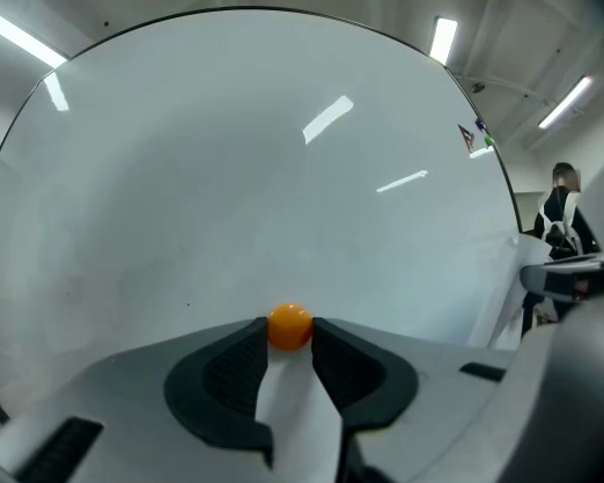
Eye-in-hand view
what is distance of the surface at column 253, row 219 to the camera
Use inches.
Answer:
Around 4.5 inches.
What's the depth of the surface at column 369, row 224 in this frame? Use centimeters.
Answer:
Around 13.3 centimeters.
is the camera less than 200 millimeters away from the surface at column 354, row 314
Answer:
Yes.
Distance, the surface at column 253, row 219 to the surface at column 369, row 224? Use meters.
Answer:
Around 0.088 meters.
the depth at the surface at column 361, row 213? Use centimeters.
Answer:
Around 13.3 centimeters.
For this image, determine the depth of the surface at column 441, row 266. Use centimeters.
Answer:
Around 14.5 centimeters.
